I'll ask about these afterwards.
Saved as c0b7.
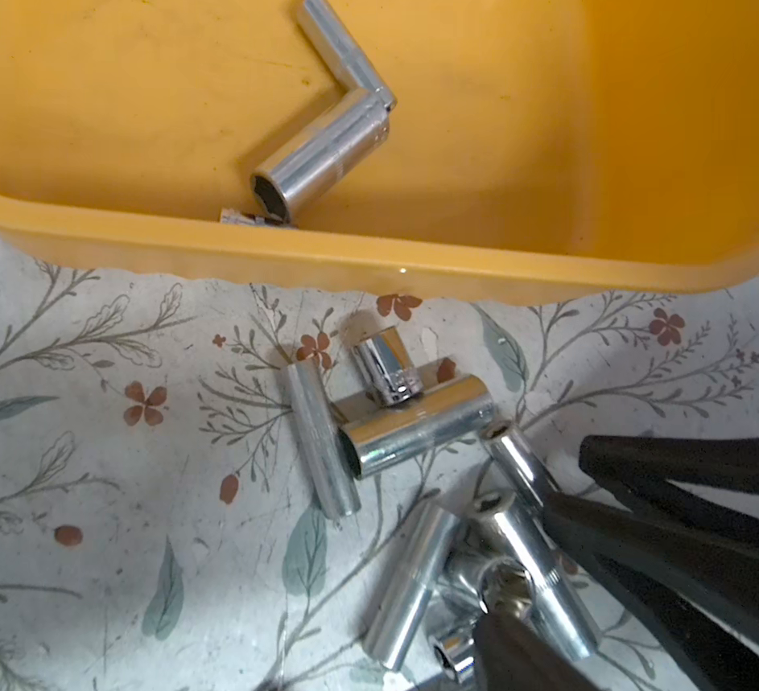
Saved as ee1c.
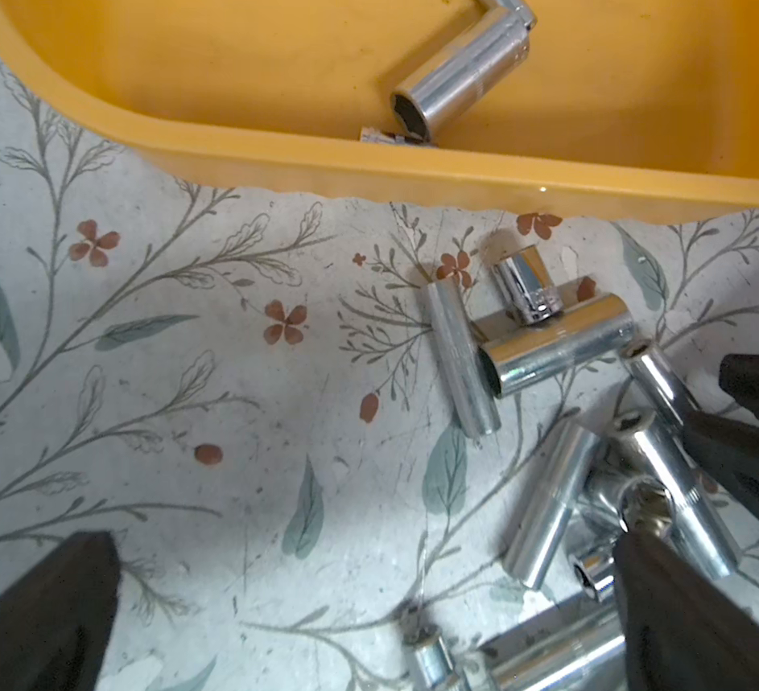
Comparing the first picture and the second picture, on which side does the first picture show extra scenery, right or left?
right
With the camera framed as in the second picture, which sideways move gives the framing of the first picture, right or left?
right
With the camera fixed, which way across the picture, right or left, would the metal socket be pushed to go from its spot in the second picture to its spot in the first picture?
left
